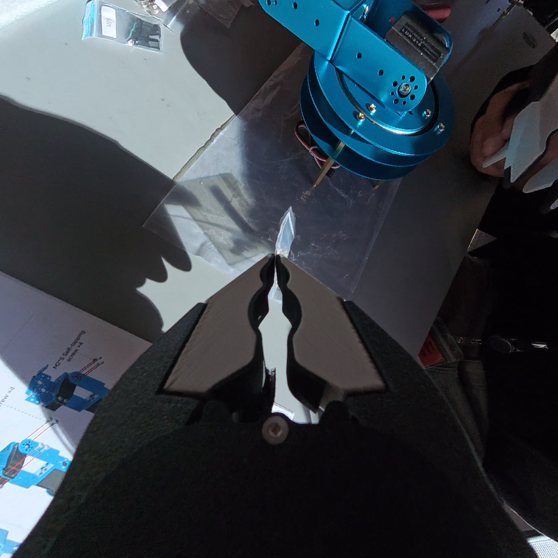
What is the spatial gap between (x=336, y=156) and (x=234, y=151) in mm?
92

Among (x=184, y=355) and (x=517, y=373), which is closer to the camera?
(x=184, y=355)

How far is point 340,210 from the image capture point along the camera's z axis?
0.750ft

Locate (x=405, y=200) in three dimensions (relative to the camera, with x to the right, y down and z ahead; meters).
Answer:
(0.138, -0.085, 0.255)

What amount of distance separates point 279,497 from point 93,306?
0.564 feet

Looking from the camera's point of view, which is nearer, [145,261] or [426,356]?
[145,261]

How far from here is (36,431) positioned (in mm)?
136

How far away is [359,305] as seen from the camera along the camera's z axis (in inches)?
8.37

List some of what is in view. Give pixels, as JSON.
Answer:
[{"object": "large clear plastic sheet", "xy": [241, 196]}, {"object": "small clear plastic bag", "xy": [285, 231]}]

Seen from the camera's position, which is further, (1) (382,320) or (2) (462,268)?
(2) (462,268)

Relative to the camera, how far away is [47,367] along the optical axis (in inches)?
5.67

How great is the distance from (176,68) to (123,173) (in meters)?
0.118

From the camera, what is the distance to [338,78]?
15.9cm

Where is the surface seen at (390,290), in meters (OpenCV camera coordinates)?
(0.107, 0.011, 0.225)

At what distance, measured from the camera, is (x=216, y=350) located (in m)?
0.074

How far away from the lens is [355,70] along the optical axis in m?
0.155

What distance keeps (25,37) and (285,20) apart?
0.673 feet

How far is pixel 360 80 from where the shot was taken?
158 mm
